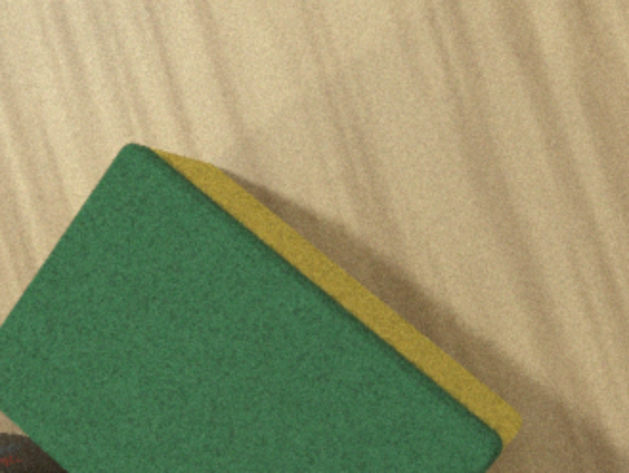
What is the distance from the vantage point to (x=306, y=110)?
0.708 ft

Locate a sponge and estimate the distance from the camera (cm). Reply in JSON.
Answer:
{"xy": [241, 403], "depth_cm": 17.9}

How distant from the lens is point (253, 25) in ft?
0.72

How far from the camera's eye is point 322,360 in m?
0.17

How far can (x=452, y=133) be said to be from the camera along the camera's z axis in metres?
0.21
